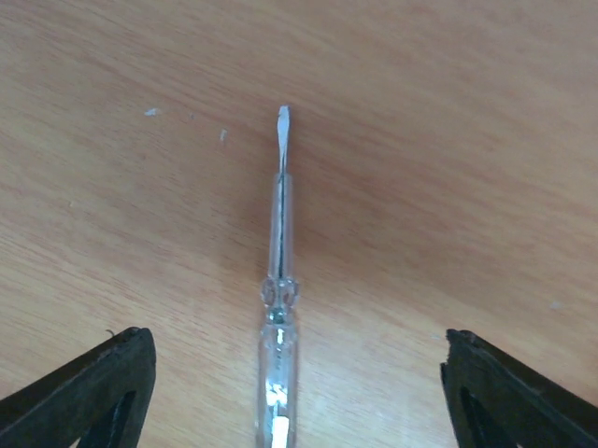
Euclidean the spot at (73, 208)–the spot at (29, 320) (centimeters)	4.6
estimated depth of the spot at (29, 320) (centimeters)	13.4
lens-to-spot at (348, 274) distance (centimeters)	13.0
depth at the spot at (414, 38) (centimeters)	12.2
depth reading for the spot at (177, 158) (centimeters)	12.7
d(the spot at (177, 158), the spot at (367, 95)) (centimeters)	6.9
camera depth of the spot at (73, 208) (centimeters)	13.0
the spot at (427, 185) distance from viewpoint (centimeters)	12.6
